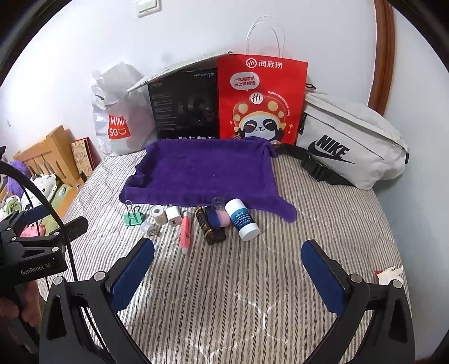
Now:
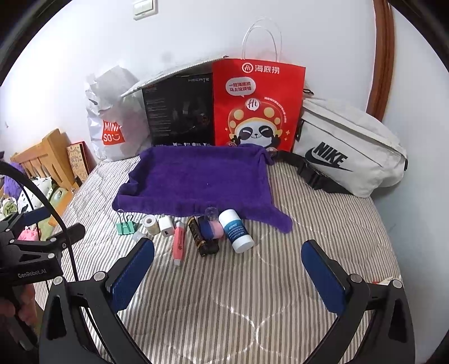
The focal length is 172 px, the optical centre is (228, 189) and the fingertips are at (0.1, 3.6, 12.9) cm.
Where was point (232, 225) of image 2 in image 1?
[238, 214]
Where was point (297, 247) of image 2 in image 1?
[301, 236]
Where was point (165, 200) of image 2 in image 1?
[172, 192]
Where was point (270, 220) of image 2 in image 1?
[275, 209]
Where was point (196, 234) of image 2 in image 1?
[203, 223]
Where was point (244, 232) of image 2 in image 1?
[250, 220]
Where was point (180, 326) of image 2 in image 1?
[188, 313]
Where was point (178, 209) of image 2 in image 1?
[185, 200]
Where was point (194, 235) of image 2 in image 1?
[202, 223]
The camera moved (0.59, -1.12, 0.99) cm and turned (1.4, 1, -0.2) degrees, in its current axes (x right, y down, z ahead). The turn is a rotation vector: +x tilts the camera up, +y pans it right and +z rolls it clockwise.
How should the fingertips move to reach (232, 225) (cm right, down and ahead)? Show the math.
Same point in image 1: (238, 214)
Lens distortion: small
Without the rotation = (238, 214) rotated by (-1.4, -1, 0.2) degrees = (235, 218)
Parallax in y = 218 - 225 = -7 px, too small to triangulate
Estimated depth ≈ 28.8 cm
Right of the camera = (x - centre x) * depth / focal length = (232 - 228) * 28.8 / 172 = 0.7 cm
Down from the camera = (y - centre y) * depth / focal length = (225 - 189) * 28.8 / 172 = 6.0 cm
From the fingertips = (right, down, depth) - fingertips = (0.7, 6.0, 28.8) - (0.1, 3.6, 12.9) = (0.6, 2.4, 15.9) cm
Between the fingers? no
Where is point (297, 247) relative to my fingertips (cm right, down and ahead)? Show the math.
Same point in image 1: (301, 236)
Lens distortion: too large to triangulate
Estimated depth ≈ 28.7 cm
Right of the camera ≈ 12.7 cm
Down from the camera ≈ 10.7 cm
From the fingertips = (right, down, depth) - fingertips = (12.7, 10.7, 28.7) - (0.1, 3.6, 12.9) = (12.6, 7.1, 15.8) cm
Between the fingers? no
